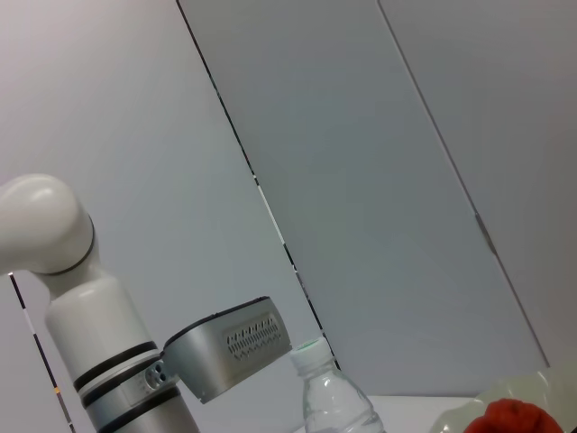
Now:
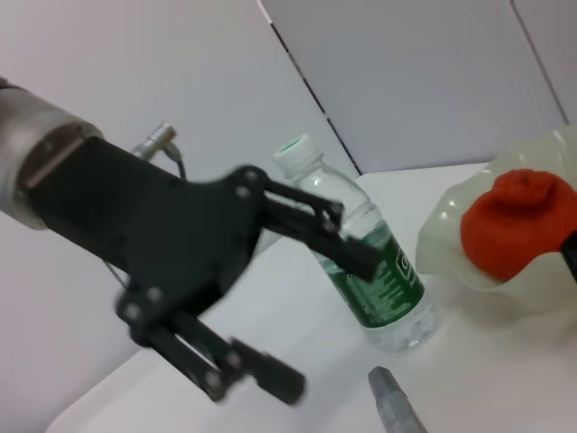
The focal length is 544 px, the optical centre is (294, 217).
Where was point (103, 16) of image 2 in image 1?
[143, 220]
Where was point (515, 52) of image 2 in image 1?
[500, 298]
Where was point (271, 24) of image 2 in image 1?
[285, 246]
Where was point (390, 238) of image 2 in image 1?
out of view
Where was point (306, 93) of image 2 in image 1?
[309, 309]
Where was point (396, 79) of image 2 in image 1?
[393, 308]
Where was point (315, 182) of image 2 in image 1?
[325, 383]
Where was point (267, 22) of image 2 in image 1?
[282, 244]
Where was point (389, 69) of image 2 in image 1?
[388, 297]
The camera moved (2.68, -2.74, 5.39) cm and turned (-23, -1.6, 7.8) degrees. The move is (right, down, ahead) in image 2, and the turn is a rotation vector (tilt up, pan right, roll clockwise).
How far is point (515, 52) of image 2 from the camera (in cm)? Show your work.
Same point in image 1: (500, 298)
Lens distortion: small
With the camera's turn undone = (500, 298) rotated by (23, 1.6, -7.8) degrees = (519, 45)
Disparity in y = 45 - 52 = -7 px, too small to triangulate
Depth by eye: about 53.1 cm
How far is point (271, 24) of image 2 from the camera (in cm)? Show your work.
Same point in image 1: (285, 246)
Lens distortion: small
With the camera's turn undone = (285, 246) rotated by (23, 1.6, -7.8) degrees = (289, 20)
Disparity in x = 289 - 271 = 18 px
Pixels from centre = 289 - 294 = -5 px
Depth = (focal length * move right - pixels from centre * move ahead) / disparity = (544 * 2.68 - (-5) * 5.39) / 18 = (1457.92 - (-26.95)) / 18 = 1484.87 / 18 = 82.5 cm
